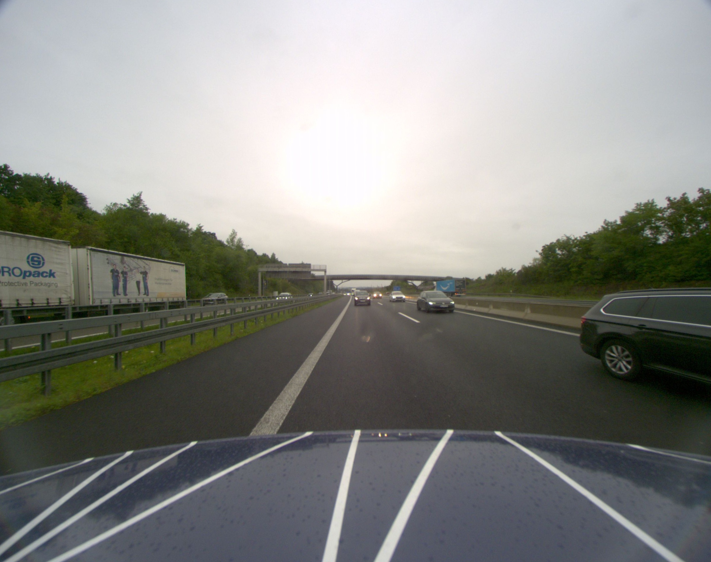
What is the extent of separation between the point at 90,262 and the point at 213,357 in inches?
507

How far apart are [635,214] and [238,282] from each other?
6611 centimetres

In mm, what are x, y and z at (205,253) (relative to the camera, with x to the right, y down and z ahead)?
(-25875, -4493, 47713)

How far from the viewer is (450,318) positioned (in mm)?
14579

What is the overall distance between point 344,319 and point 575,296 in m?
36.0

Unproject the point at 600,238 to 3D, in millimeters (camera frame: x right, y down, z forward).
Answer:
(30990, -5217, 34537)

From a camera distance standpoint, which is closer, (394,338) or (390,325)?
(394,338)

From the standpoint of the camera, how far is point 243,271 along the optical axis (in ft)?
199

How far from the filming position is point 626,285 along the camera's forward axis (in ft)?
104

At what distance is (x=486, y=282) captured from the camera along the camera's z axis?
2790 inches

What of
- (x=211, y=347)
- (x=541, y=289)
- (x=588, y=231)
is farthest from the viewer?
(x=541, y=289)

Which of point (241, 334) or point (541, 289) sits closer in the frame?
point (241, 334)

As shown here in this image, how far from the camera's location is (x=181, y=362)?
686 centimetres

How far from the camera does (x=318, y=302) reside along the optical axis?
36341 mm

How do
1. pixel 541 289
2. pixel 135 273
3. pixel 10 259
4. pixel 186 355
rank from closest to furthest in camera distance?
pixel 186 355, pixel 10 259, pixel 135 273, pixel 541 289

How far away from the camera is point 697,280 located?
25.5 metres

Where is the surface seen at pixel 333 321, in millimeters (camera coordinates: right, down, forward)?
(-1237, 2318, 15186)

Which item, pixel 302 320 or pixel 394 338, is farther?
pixel 302 320

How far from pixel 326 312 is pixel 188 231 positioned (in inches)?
1392

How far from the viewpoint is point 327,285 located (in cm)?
6661

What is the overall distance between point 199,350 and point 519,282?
198 ft

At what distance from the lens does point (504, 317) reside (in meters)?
14.1

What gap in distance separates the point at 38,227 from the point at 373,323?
38.9 metres
